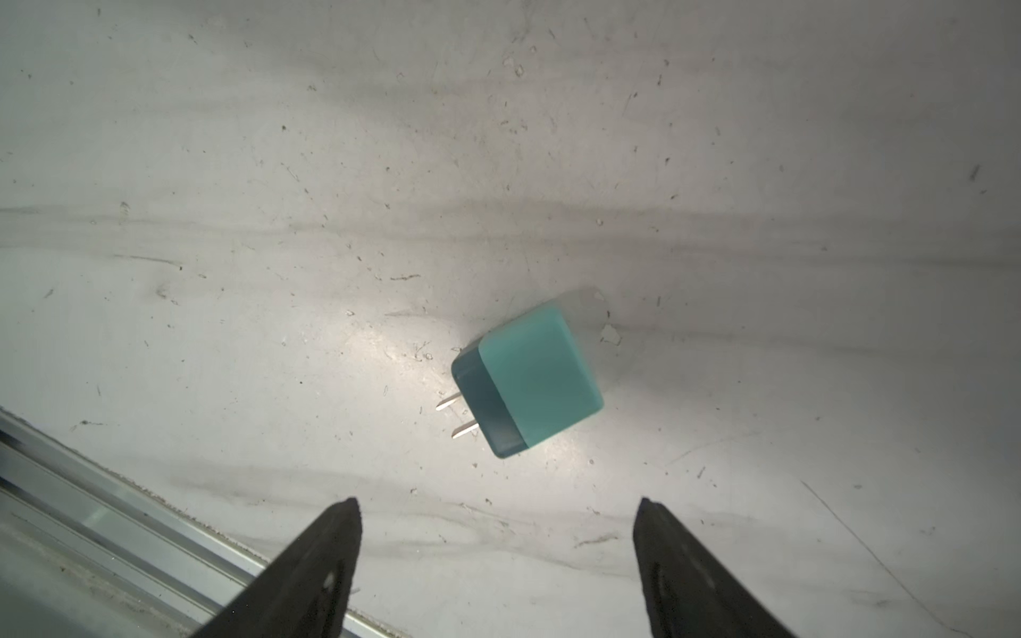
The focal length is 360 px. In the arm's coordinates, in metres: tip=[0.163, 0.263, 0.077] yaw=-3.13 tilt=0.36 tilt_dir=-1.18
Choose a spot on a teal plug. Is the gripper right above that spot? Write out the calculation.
Teal plug: at (527, 382)
Spot straight below the gripper: (514, 453)
Offset right in the image ≈ 0.005 m
Offset up in the image ≈ 0.025 m
Image right, in the arm's axes = (cos(yaw), sin(yaw)) = (cos(-3.13), sin(-3.13)) = (-1.000, -0.012)
Image up, in the arm's axes = (-sin(yaw), cos(yaw)) = (0.012, -1.000)
Move = offset right · image right + offset up · image up = 0.005 · (-1.000, -0.012) + 0.025 · (0.012, -1.000) = (-0.005, -0.025) m
Target = tip + move = (0.163, 0.263) + (-0.005, -0.025) = (0.158, 0.238) m
Distance to move = √((-0.005)² + (-0.025)²) = 0.025 m
Lined up (within 0.02 m)? 0.025 ≥ 0.02, so no
